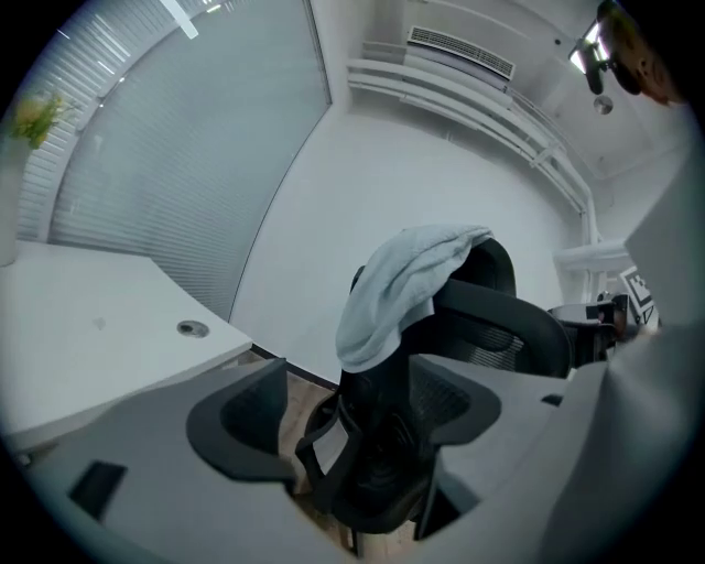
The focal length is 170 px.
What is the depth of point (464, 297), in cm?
19.2
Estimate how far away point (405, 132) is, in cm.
138.1
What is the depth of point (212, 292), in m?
0.842
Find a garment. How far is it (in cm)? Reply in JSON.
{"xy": [392, 294], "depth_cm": 19.8}
